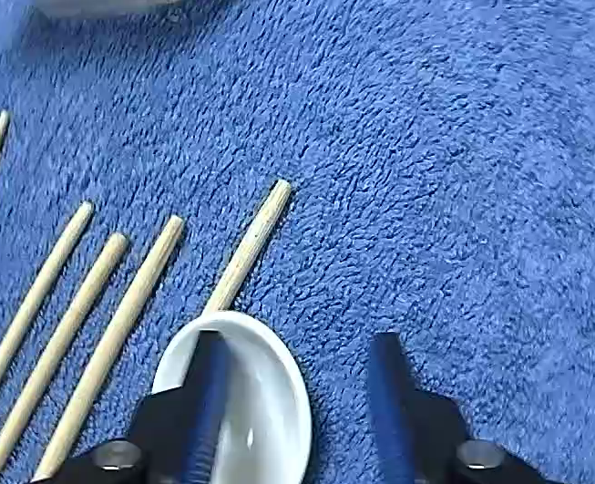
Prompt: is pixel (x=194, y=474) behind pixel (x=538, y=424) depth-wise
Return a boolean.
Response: False

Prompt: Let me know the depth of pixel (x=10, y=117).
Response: Pixel (x=10, y=117) is at a depth of 8.7 inches.

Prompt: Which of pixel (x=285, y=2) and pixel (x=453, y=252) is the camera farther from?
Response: Measured from the camera, the farther of pixel (x=285, y=2) and pixel (x=453, y=252) is pixel (x=285, y=2).

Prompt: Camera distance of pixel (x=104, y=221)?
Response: The range from the camera to pixel (x=104, y=221) is 6.9 inches.

